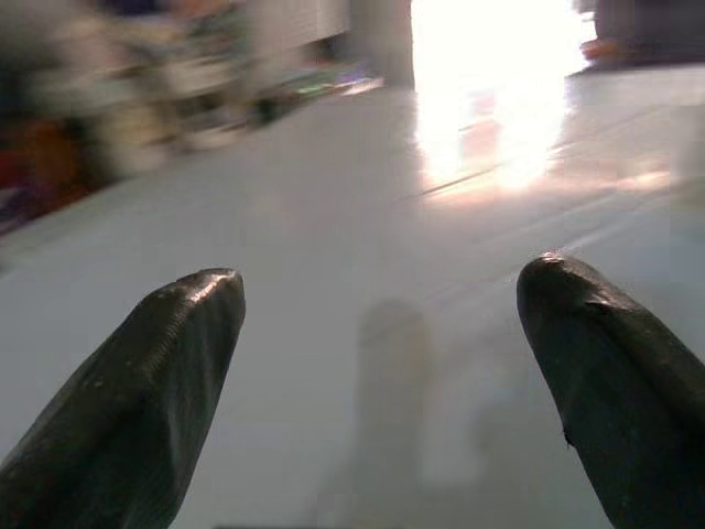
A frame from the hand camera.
Give me the range from the camera to point 545,279. Measure in centimetres.
9.4 centimetres
Give me the range from the camera to point 192,293. Measure in centimetres.
8.4 centimetres
Give me the range from the camera to point 539,344. Measure in centimetres.
9.5 centimetres
Give me the range from the camera to point 553,281. Measure in centimetres.
9.1 centimetres
Give me the range from the camera to point 560,328. Measure in centimetres.
8.3 centimetres
